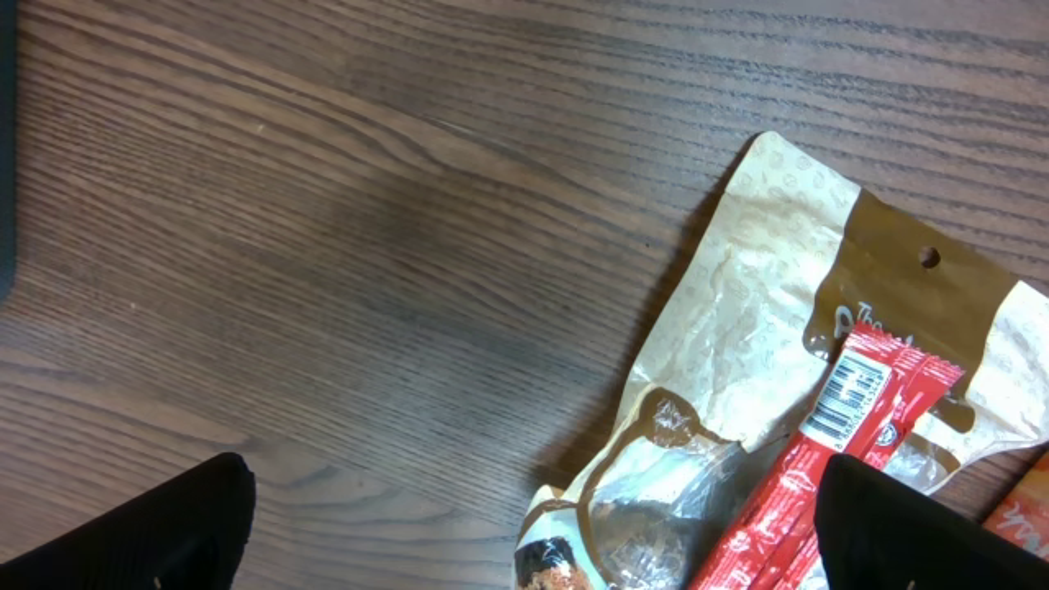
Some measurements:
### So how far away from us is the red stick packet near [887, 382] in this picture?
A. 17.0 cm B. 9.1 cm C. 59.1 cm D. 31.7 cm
A

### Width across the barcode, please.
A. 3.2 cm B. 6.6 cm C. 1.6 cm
C

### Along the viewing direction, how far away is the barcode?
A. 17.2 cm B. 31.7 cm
A

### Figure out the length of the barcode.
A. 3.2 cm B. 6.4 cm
A

